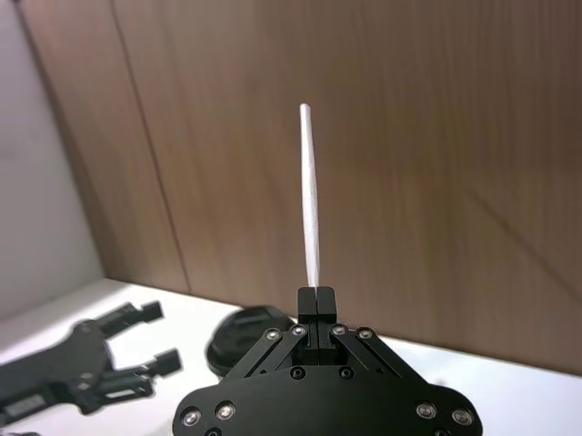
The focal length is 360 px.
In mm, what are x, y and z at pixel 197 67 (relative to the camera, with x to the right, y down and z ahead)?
(-124, -197, 465)

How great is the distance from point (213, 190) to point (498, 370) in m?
0.420

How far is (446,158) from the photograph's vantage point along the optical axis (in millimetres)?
340

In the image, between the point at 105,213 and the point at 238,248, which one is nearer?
the point at 238,248

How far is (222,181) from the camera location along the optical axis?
51.9 cm

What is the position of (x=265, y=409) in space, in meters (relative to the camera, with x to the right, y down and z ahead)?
(-0.008, 0.055, 0.102)

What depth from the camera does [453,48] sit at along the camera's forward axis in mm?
304

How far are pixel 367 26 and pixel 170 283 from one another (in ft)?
1.857

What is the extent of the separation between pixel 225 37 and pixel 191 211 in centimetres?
27.3

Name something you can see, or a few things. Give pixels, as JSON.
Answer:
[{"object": "straw", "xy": [312, 199]}]

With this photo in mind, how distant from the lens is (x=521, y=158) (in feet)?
1.000

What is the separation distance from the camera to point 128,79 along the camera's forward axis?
543 mm

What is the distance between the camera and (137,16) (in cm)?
48.6

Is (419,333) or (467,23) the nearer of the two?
(467,23)

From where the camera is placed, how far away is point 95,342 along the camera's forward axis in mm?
299

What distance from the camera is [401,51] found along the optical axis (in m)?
0.328

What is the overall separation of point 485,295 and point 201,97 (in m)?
0.419

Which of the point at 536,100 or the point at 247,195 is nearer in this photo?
the point at 536,100
